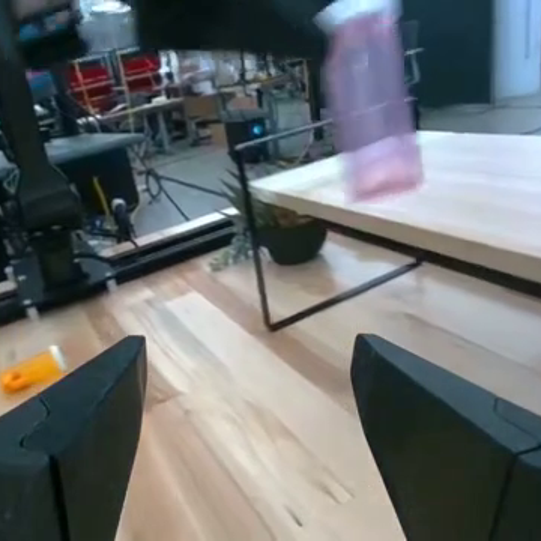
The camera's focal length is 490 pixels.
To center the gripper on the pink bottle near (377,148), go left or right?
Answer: Right
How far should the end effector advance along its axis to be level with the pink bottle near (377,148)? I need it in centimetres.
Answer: Around 6.7 cm
